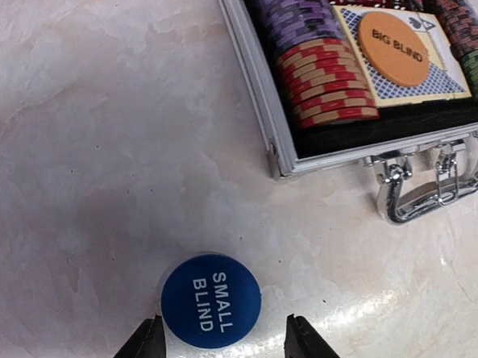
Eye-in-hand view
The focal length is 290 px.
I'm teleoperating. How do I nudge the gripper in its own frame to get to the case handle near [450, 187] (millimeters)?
right 136, up 30, forward 56
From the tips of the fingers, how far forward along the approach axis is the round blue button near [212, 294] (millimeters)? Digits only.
32
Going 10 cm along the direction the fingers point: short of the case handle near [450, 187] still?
No.
